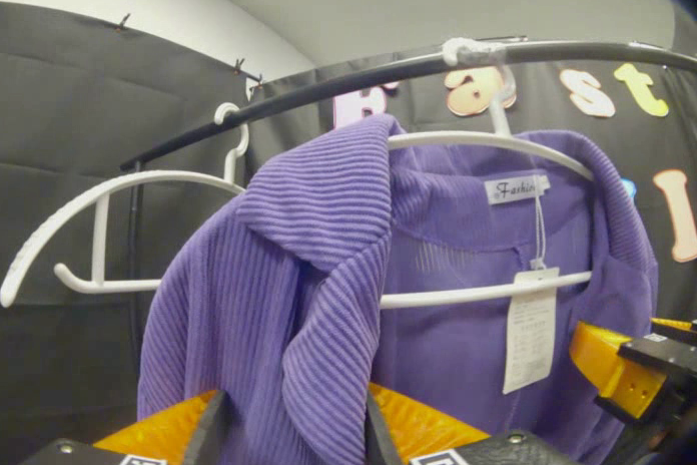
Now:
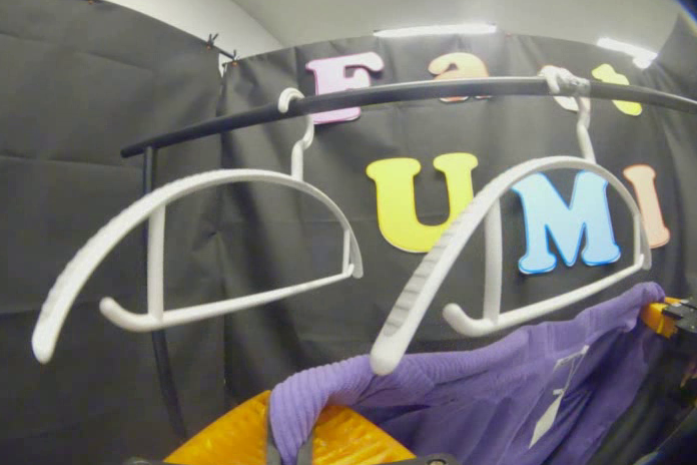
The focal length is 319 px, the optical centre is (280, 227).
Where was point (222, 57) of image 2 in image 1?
[249, 81]
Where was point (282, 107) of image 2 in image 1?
[218, 119]
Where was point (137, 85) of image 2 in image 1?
[164, 109]
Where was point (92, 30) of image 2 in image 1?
[121, 57]
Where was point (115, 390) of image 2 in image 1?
[121, 385]
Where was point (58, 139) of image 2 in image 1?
[88, 156]
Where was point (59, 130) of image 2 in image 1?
[89, 148]
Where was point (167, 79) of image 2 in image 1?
[194, 103]
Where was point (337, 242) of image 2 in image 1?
hidden
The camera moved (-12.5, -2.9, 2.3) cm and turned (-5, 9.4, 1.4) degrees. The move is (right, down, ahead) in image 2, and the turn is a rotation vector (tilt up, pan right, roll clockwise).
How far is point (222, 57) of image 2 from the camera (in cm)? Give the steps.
Same point in image 1: (249, 81)
Lens distortion: too large to triangulate
Depth: about 131.4 cm
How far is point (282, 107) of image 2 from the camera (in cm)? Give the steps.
Same point in image 1: (218, 119)
Lens distortion: too large to triangulate
Depth: about 27.0 cm
